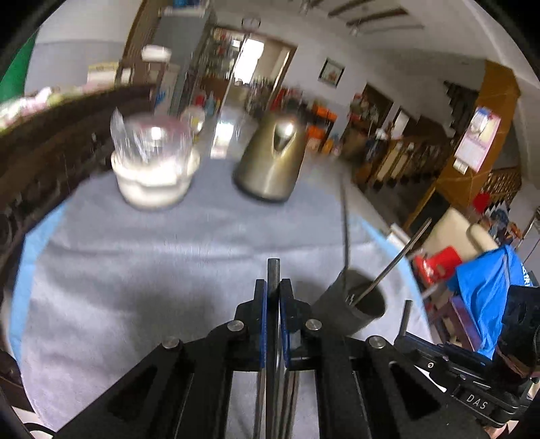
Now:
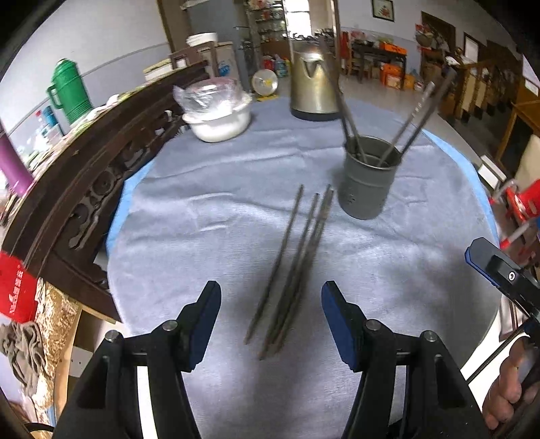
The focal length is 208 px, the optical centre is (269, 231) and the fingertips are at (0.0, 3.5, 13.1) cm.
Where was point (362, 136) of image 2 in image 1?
[350, 268]
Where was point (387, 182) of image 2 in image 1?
[362, 324]
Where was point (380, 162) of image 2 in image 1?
[357, 300]
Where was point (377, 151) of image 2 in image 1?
[356, 285]
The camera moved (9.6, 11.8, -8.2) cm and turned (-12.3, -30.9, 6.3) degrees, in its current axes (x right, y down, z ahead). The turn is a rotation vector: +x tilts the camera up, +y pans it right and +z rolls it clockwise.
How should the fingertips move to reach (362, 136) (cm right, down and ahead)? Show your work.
Match in image 1: (350, 268)
Lens distortion: significant, but it mostly cancels in the depth
With the camera's turn undone = (350, 268) rotated by (12.3, 30.9, -6.3) degrees = (537, 207)
Parallax in x = 537 - 362 = 175 px
Pixels from centre = 537 - 269 = 268 px
Depth = (focal length * move right - pixels from centre * move ahead) / parallax = (208 * 9.6 - 268 * (-8.2)) / 175 = (1996.8 - (-2197.6)) / 175 = 4194.4 / 175 = 24.0 cm
Right of the camera ≈ 12.7 cm
Down from the camera ≈ -13.0 cm
Offset = (right, down, depth) - fingertips = (12.7, -13.0, 24.0) - (0.0, 3.5, 13.1) = (12.7, -16.5, 10.9) cm
Between the fingers? no
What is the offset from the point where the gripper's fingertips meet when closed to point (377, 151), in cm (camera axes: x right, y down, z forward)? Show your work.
Match in image 1: (356, 285)
Lens distortion: significant, but it mostly cancels in the depth
With the camera's turn undone = (356, 285) rotated by (12.3, 30.9, -6.3) degrees = (549, 231)
Parallax in x = 549 - 377 = 172 px
Pixels from centre = 549 - 269 = 280 px
Depth = (focal length * move right - pixels from centre * move ahead) / parallax = (208 * 9.6 - 280 * (-8.2)) / 172 = (1996.8 - (-2296)) / 172 = 4292.8 / 172 = 25.0 cm
Right of the camera ≈ 15.4 cm
Down from the camera ≈ -11.4 cm
Offset = (right, down, depth) - fingertips = (15.4, -11.4, 25.0) - (0.0, 3.5, 13.1) = (15.4, -14.9, 11.9) cm
Between the fingers? no
